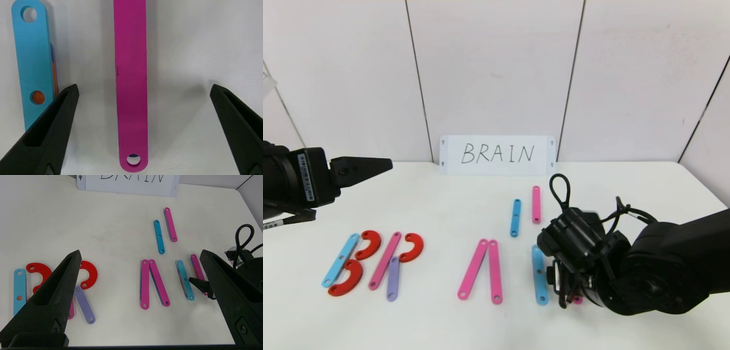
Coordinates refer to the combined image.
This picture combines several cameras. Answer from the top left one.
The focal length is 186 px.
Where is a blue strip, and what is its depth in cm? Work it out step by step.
Location: (32, 66)
Endpoints: (17, 64), (52, 60)
Apparent span = √((52 - 17)² + (64 - 60)²) = 35 px
Physical span ≈ 2.1 cm
Depth = focal length × physical span / apparent span = 186 × 2.1 / 35 = 11.2 cm
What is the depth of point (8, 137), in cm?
13.1
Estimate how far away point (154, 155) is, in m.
0.136
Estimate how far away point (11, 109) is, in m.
0.129
